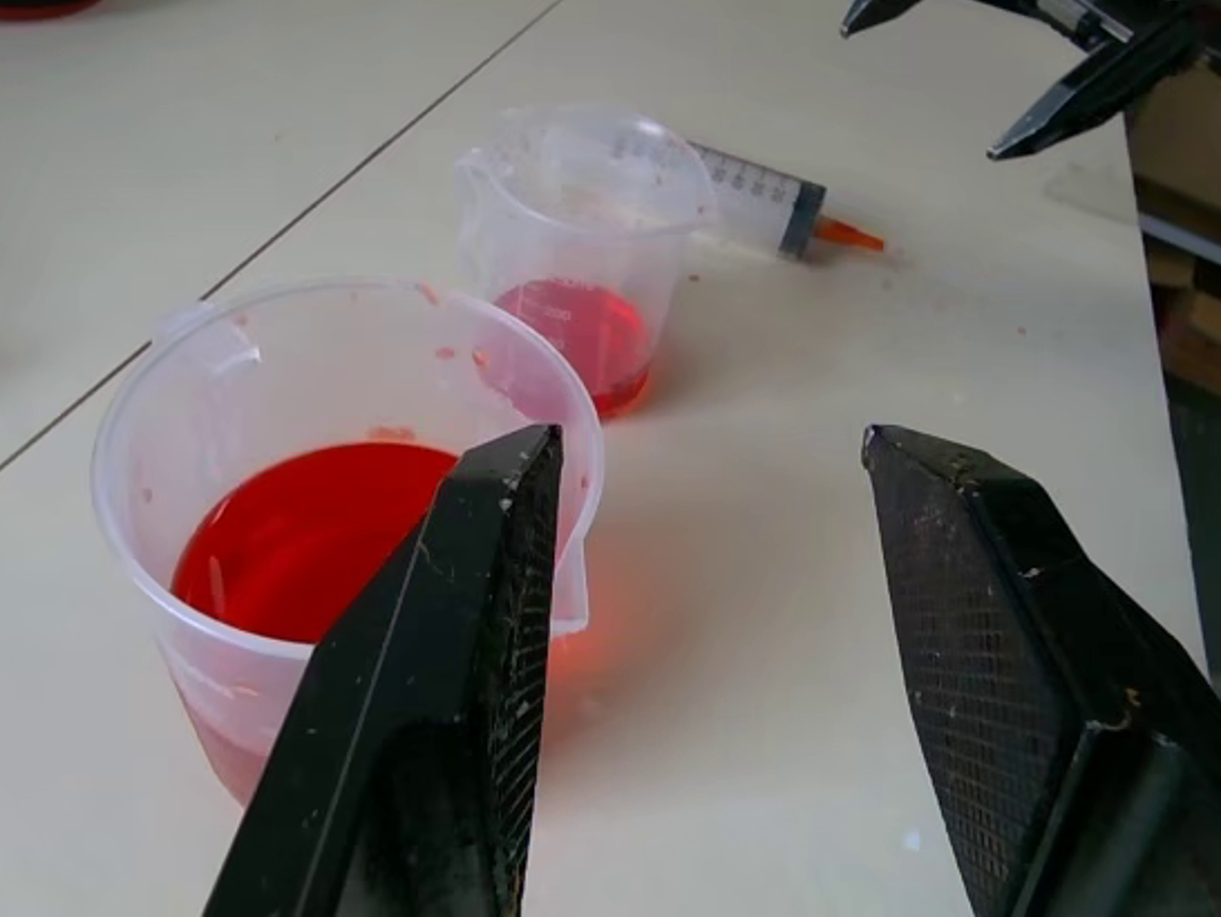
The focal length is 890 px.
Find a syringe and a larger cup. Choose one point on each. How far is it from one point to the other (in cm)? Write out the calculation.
Syringe: at (770, 211), depth ≈ 39.6 cm
Larger cup: at (591, 200), depth ≈ 33.1 cm
Gap across the image ≈ 7.8 cm
Depth gap = 39.6 − 33.1 = 6.5 cm
Straight-line distance = √(gap across the image² + depth gap²) = √(7.8² + 6.5²) = 10.2 cm
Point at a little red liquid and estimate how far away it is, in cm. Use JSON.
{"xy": [591, 323], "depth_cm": 29.8}
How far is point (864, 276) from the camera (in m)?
0.42
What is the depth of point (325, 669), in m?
0.06
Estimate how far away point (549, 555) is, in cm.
9.1
